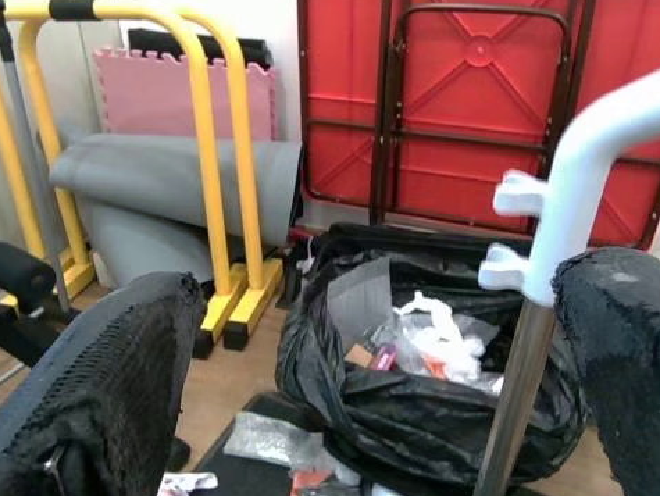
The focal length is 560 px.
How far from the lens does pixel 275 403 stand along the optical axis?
115.0 centimetres

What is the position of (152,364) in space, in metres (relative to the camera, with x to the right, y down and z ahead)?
(-0.025, 0.016, 0.080)

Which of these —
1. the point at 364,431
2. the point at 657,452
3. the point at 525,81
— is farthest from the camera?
the point at 525,81

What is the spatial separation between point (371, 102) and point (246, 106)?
0.316 m

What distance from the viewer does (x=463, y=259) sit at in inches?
43.51

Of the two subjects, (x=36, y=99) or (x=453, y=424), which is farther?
(x=36, y=99)

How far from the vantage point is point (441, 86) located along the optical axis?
1249 millimetres

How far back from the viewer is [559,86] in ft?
3.747

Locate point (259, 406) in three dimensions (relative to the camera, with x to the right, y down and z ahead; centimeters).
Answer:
(-14.1, 31.2, 114.3)

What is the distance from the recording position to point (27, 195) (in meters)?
1.372

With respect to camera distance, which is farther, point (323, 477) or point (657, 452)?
point (323, 477)

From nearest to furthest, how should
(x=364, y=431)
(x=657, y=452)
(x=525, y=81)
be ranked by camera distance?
1. (x=657, y=452)
2. (x=364, y=431)
3. (x=525, y=81)

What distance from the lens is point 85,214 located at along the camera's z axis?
1361 millimetres

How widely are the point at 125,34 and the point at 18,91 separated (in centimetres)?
59.3

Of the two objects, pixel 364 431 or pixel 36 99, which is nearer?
pixel 364 431

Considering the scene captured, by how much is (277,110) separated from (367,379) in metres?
0.825

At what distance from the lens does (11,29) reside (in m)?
1.234

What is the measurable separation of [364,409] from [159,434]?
34.10 inches

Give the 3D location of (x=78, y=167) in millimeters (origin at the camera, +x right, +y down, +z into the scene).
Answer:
(-585, -188, 1289)

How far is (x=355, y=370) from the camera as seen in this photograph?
0.949m

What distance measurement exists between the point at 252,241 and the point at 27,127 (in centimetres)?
53.6

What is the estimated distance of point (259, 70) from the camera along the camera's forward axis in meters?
1.373

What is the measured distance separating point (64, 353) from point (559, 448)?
0.910m
